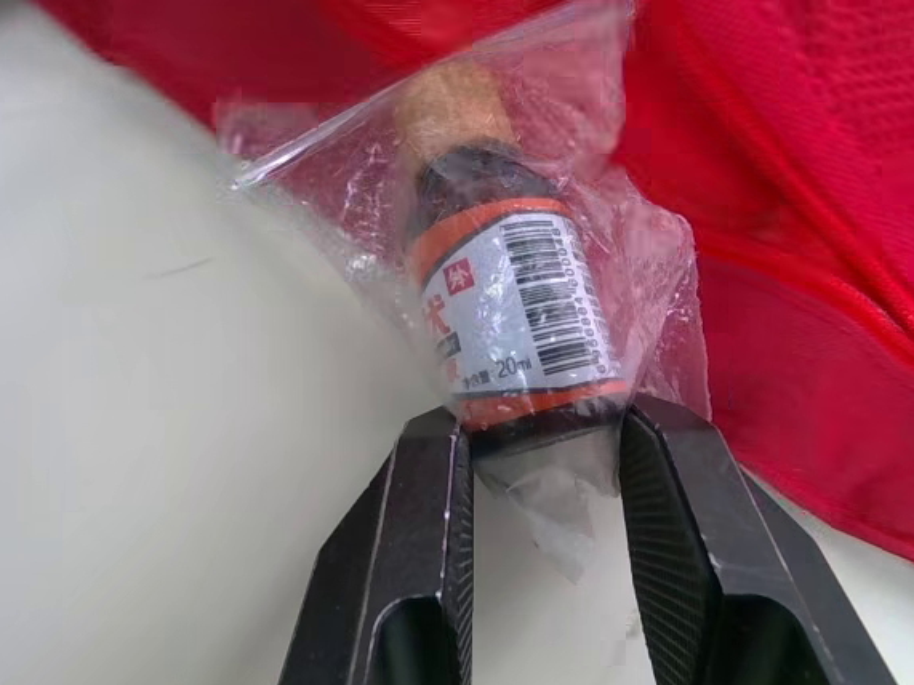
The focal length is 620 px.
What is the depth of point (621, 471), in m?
0.09
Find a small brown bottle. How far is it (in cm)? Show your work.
Position in the image: (495, 260)
Edges: (415, 281), (575, 227)
Size in pixels = √((575 − 415)² + (281 − 227)²) = 169 px
Actual size ≈ 2.4 cm
Depth = focal length × actual size / size in pixels = 620 × 2.4 / 169 = 8.8 cm
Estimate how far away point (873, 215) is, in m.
0.10
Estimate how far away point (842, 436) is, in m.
0.10
